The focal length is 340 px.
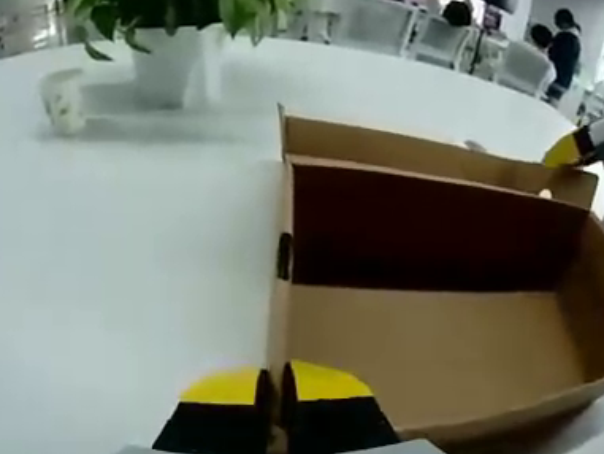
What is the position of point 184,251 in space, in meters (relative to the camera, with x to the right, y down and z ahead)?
(-0.094, 0.020, 0.259)

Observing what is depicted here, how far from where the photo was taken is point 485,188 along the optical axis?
0.704ft

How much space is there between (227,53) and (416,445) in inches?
32.87

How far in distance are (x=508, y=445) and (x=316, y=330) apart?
167 mm

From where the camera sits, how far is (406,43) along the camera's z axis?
5.907 ft

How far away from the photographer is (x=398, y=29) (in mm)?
1760

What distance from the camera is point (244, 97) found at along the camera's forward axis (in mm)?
507

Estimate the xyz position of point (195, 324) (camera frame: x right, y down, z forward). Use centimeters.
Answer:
(-7.1, 6.7, 21.3)

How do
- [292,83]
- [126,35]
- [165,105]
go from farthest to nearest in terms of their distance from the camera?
1. [292,83]
2. [165,105]
3. [126,35]

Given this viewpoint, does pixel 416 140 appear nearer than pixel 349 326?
No

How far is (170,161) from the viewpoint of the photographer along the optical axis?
0.35 m

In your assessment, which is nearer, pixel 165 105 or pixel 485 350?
pixel 485 350

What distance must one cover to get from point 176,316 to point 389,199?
6.47 inches

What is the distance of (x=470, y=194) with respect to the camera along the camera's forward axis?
21.7cm

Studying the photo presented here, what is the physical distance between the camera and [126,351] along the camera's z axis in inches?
7.36

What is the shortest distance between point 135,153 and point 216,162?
0.10 metres

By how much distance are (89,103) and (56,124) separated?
0.383 feet

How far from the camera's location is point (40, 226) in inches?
9.85

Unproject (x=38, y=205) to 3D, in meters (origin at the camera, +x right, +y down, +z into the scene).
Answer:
(-0.271, -0.021, 0.269)

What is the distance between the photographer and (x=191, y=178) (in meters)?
0.33

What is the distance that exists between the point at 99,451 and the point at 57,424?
0.109 feet

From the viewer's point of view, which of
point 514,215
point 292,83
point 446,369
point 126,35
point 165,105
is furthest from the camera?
point 292,83

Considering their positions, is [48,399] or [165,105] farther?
[165,105]
